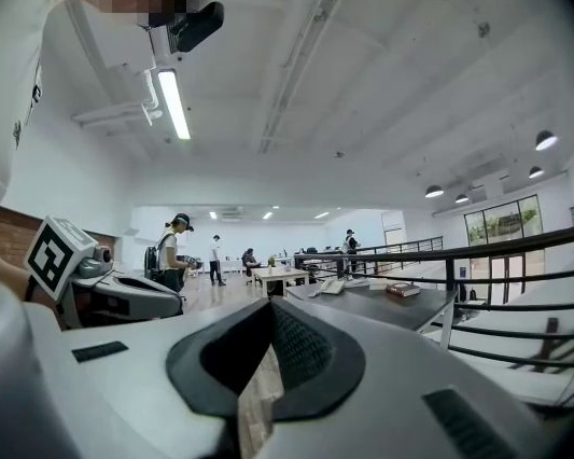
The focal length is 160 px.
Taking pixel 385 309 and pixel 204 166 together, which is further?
pixel 204 166

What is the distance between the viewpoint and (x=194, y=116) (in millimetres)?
2179

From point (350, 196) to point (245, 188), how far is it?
2594 mm

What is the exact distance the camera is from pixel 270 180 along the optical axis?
3.413m

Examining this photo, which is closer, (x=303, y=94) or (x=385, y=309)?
(x=385, y=309)

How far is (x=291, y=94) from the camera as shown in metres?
1.990

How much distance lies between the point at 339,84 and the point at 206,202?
3.204 metres

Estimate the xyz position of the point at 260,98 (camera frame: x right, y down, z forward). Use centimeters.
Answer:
(-39.5, -210.0, 212.3)

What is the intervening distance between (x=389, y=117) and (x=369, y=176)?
178.1 centimetres

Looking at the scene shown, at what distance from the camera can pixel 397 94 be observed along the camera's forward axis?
2065 mm

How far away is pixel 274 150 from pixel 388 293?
11.309 feet

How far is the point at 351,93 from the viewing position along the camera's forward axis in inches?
84.72

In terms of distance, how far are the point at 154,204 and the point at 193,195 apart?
85.8cm

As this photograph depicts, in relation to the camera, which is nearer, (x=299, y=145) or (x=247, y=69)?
(x=247, y=69)

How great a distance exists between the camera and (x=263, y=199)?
332.2 centimetres

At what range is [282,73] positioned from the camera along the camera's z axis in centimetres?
163.0

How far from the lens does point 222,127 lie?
8.474 feet

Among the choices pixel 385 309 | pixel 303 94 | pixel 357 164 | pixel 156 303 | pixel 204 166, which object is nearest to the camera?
pixel 156 303

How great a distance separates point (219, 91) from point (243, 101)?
0.438 m

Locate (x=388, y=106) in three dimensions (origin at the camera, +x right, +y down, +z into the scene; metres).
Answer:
(1.986, -2.286, 2.365)

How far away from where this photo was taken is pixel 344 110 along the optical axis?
2.527 meters

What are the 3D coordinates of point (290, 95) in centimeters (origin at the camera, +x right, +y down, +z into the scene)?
(8.9, -202.3, 201.3)

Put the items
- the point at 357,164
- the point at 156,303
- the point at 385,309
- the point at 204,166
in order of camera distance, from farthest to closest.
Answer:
the point at 357,164 → the point at 204,166 → the point at 385,309 → the point at 156,303
